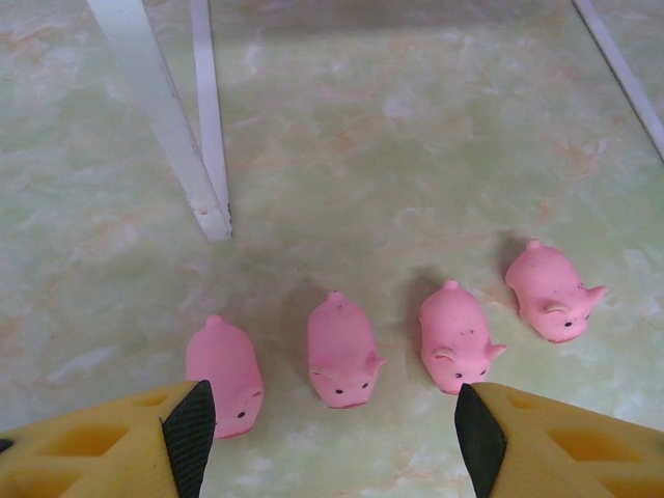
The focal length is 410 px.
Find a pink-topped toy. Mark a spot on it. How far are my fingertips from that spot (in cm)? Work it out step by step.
Where the fingertips would meet: at (336, 376), depth ~ 9.5 cm
Pink-topped toy: at (556, 303), depth ~ 18.7 cm
Ahead = object depth - fingertip depth = 18.7 - 9.5 = 9.2 cm
Right of the fingertips ~ 10.2 cm
Down from the fingertips ~ -0.5 cm
Distance = sqrt(ahead**2 + right**2 + down**2) = sqrt(9.2**2 + 10.2**2 + (-0.5)**2) = 13.7 cm
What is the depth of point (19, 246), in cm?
20.1
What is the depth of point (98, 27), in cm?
26.0
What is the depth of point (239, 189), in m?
0.224
